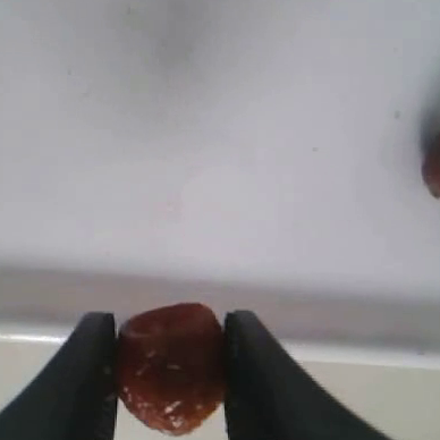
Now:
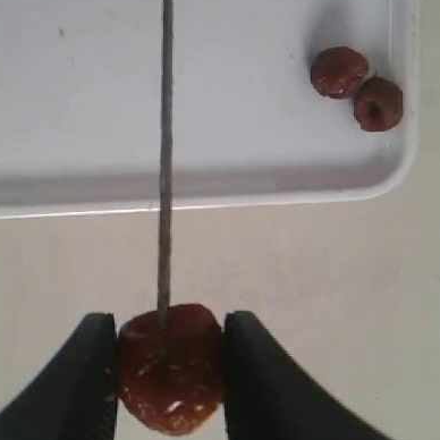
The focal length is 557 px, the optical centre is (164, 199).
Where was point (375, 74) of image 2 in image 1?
out of view
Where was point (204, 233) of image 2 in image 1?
hidden
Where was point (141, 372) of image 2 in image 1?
moved
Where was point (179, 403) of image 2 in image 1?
moved
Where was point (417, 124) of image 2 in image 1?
out of view
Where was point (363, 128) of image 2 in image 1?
out of view
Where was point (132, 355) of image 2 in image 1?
on the gripper
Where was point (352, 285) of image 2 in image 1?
out of view
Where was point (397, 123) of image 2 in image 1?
out of view
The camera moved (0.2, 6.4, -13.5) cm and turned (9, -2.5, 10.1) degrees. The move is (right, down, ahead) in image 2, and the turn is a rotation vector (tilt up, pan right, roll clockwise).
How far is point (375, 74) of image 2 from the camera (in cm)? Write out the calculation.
Same point in image 1: out of view, so can't triangulate
Depth by eye ≈ 30.0 cm
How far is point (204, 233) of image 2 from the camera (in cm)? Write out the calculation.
Same point in image 1: hidden, so can't triangulate
Depth by eye ≈ 30.0 cm
